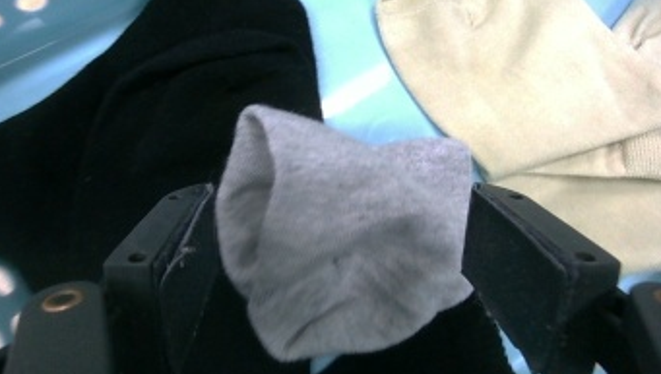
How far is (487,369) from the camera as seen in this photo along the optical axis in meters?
0.147

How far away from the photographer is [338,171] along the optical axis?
4.38 inches

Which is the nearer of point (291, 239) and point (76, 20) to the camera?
point (291, 239)

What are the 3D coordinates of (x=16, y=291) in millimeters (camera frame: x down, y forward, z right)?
(31, 117, -93)

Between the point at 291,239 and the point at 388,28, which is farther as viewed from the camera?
the point at 388,28

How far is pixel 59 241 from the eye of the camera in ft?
0.400

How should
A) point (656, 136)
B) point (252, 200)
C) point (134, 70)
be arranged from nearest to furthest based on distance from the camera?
point (252, 200) < point (134, 70) < point (656, 136)

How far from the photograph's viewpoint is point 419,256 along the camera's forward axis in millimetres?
121

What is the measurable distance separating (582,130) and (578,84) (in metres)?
0.018

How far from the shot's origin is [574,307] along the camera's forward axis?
0.225ft

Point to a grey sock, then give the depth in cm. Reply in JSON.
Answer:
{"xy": [340, 235], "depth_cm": 11.3}

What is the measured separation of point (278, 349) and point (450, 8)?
0.142 meters

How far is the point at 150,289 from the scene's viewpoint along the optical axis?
6.4cm

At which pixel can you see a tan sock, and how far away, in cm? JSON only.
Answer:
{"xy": [547, 128], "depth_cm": 16.4}

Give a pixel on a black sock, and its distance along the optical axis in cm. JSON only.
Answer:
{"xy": [152, 136], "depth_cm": 13.1}

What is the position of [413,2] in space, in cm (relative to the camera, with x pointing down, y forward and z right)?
(-7.3, 16.8, 3.3)

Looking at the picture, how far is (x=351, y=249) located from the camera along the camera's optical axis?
0.390ft

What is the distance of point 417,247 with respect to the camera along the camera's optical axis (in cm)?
11.6

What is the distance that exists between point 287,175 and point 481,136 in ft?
0.300

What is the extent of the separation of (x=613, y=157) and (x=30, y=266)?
206mm
